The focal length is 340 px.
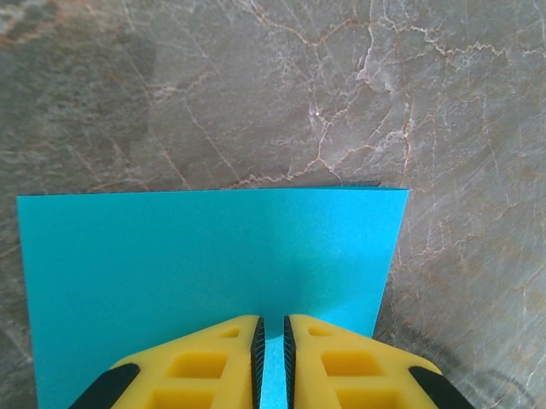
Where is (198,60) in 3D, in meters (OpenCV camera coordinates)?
(-0.014, -0.028, 0.066)

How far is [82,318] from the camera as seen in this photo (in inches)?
2.68

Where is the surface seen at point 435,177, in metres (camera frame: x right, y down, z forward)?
(0.056, -0.009, 0.113)

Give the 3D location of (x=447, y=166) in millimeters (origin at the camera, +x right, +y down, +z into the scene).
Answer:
(61, -13, 114)

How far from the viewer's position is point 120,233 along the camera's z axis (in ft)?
0.22

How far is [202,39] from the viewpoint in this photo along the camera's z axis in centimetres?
6.5

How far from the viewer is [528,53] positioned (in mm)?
118

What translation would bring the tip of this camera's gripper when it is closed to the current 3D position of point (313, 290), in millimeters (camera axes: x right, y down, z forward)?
(12, -10, 2)

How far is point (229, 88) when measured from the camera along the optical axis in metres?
0.07

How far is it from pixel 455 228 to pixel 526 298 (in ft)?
0.33

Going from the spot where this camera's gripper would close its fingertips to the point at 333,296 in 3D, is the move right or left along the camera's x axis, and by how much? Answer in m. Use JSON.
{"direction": "right", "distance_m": 0.018}

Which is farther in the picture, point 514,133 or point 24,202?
point 514,133

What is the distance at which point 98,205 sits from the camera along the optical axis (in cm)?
6.3

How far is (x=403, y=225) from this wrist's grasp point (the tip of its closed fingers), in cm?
5.5

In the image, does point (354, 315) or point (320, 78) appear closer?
point (320, 78)

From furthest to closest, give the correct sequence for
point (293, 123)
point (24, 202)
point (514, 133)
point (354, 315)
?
point (514, 133), point (354, 315), point (293, 123), point (24, 202)

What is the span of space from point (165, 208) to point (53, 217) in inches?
0.78

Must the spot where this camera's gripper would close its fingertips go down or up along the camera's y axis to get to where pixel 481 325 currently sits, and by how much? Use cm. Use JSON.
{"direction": "down", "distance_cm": 2.5}

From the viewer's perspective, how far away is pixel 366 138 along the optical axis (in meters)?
0.09

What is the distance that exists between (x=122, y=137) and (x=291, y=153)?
0.126ft

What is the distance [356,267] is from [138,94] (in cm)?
7.5

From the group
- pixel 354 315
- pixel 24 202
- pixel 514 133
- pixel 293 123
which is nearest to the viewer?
pixel 24 202

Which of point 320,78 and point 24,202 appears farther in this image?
point 320,78

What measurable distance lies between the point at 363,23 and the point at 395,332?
10.8cm

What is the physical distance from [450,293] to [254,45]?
0.421 feet

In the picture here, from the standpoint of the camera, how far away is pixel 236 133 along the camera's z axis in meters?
0.07

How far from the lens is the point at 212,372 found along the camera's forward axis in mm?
71
